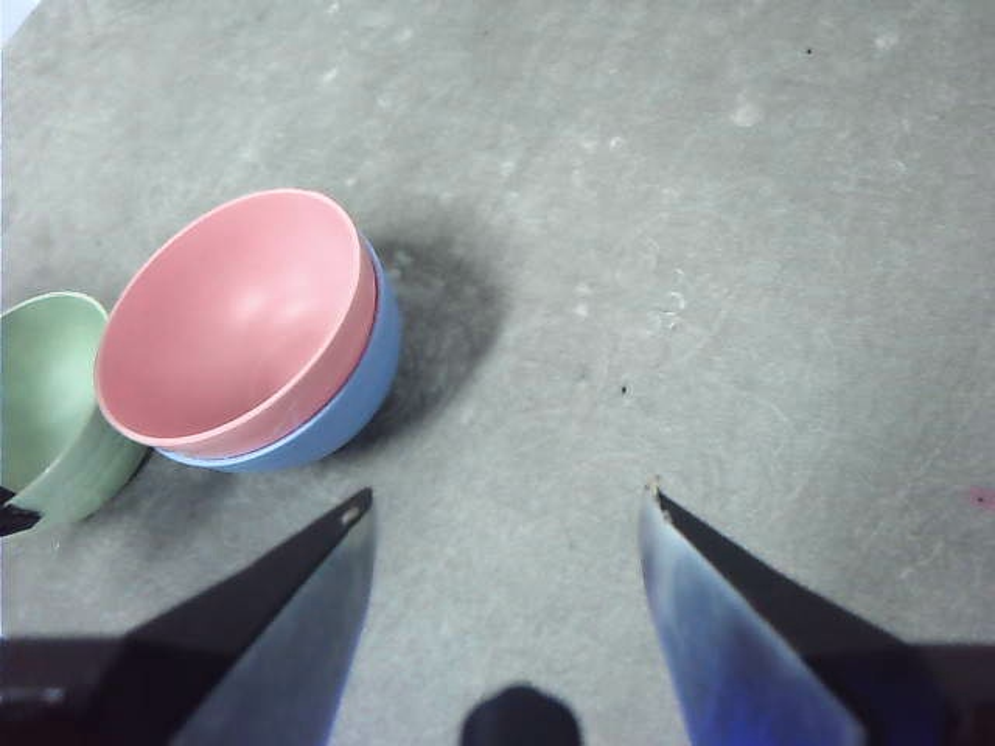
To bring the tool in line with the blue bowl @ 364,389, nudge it left.
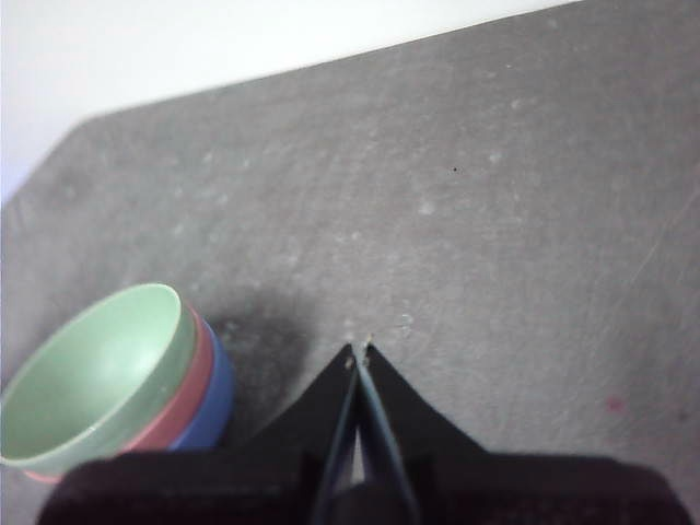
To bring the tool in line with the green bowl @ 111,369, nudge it left.
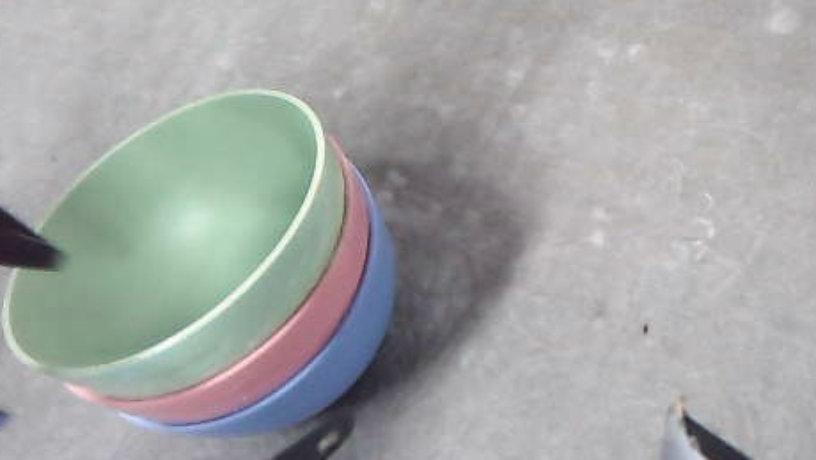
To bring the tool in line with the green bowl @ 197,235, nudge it left.
